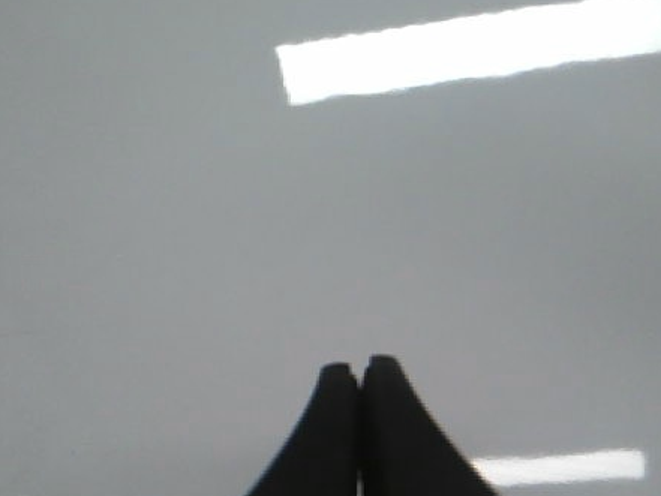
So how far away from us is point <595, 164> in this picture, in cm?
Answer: 27.0 cm
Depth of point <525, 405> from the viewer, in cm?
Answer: 25.4 cm
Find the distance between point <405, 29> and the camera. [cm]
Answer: 29.5 cm
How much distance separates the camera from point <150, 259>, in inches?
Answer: 11.3 in
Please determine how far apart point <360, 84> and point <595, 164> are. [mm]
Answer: 96 mm
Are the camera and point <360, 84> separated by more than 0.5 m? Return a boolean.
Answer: False
